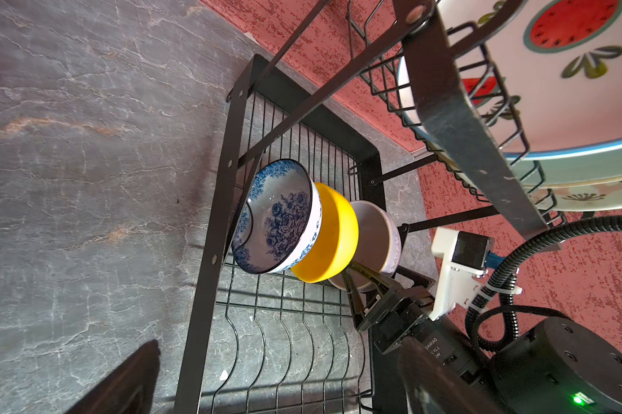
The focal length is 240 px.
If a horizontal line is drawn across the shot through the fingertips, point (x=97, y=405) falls below it.
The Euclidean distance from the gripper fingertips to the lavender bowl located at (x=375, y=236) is 25 cm.
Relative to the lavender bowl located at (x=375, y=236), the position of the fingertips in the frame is lower.
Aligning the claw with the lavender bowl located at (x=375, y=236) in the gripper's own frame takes 12 cm right and 7 cm down.
